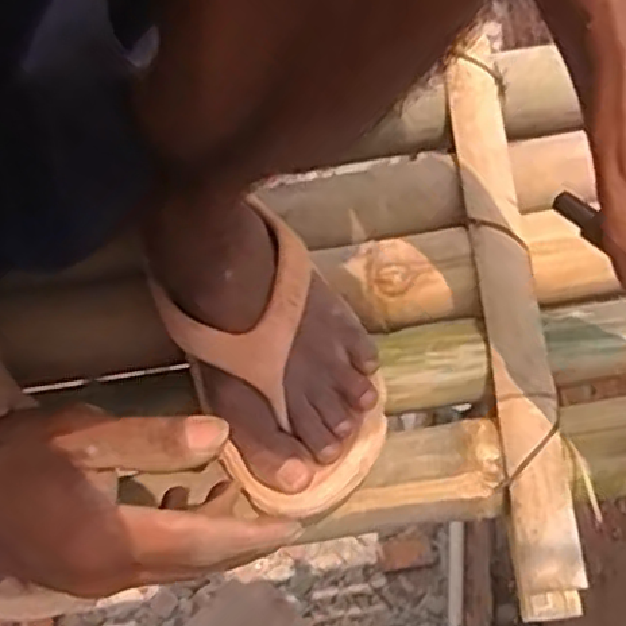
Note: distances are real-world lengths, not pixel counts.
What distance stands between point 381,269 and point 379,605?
1.928 m

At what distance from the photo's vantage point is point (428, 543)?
2309mm

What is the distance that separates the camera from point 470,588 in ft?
7.272

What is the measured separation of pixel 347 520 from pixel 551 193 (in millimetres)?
268

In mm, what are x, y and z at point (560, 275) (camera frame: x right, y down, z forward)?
(169, -23, 559)

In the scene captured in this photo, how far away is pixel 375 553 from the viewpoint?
2346 mm

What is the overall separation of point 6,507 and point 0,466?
0.70 inches

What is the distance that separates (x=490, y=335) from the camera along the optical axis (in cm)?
52.9

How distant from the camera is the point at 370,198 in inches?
23.83

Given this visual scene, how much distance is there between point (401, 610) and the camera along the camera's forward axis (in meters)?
2.258

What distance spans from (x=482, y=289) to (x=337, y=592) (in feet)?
6.422

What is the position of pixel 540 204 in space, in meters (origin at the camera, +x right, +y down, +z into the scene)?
(0.159, -0.072, 0.578)

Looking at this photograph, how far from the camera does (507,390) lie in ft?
1.654

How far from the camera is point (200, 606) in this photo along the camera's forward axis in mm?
2396

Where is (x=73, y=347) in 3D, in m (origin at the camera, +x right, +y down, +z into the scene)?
(-0.157, 0.027, 0.576)

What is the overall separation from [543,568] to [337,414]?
0.488 feet

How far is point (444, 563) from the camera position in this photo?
227.7 centimetres
